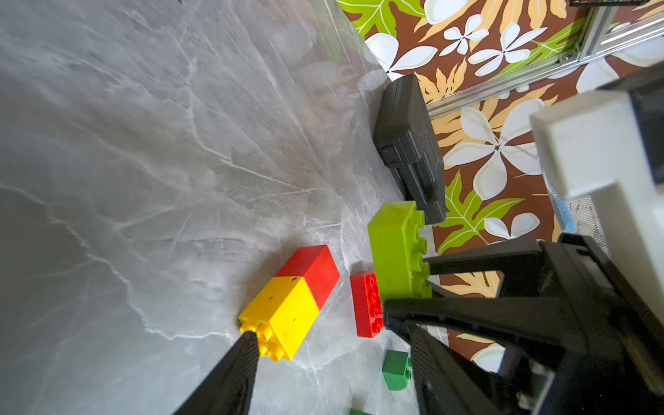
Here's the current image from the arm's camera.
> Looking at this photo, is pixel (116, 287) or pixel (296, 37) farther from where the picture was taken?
Pixel (296, 37).
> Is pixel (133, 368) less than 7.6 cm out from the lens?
No.
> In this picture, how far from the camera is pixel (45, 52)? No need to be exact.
About 11 cm.
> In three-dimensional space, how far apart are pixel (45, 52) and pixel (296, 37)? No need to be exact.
About 22 cm.
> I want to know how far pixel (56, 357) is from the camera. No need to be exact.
About 10 cm.
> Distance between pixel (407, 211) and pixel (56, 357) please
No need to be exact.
About 16 cm.
